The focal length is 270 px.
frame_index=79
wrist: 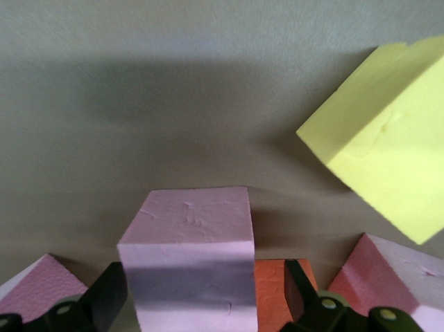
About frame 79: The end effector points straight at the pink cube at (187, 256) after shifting 0.006 m left and 0.023 m up.
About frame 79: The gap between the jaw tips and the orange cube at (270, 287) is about 0.045 m.
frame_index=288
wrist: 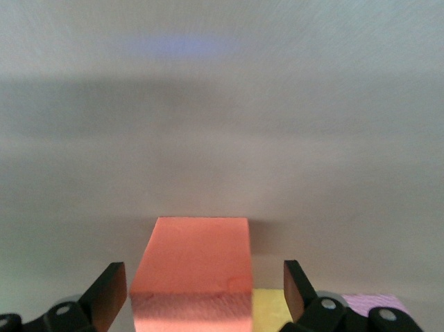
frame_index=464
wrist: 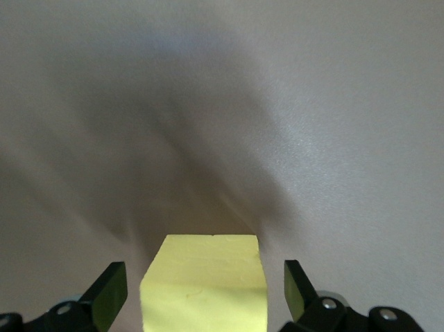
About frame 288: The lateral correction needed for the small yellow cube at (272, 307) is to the right.
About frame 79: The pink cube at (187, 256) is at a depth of 0.124 m.
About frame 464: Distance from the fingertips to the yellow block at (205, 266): 0.021 m.
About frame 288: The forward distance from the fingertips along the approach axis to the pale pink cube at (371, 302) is 0.031 m.
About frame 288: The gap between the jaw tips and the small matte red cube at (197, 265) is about 0.029 m.
